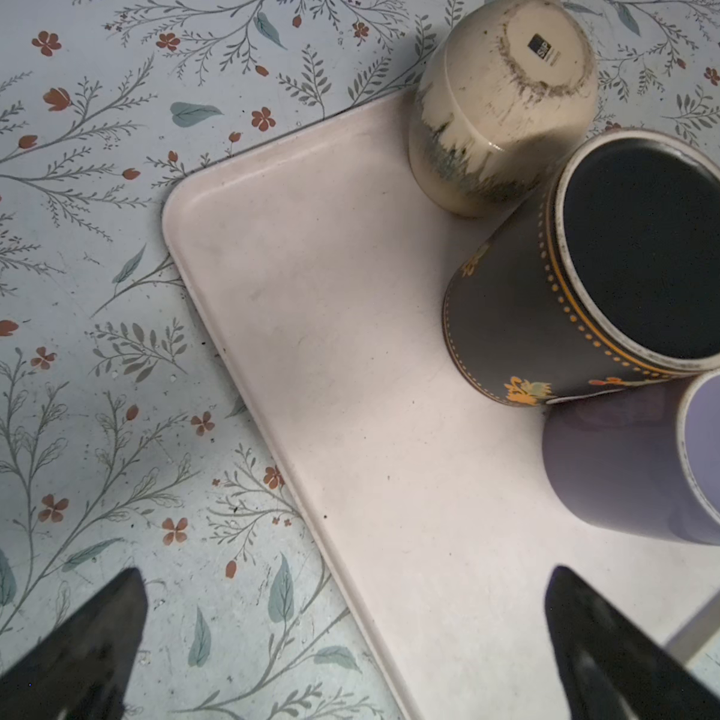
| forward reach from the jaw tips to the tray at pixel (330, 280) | 19 centimeters. |
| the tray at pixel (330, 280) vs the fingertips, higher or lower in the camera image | Higher. |
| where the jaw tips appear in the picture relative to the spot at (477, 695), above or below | Above. |
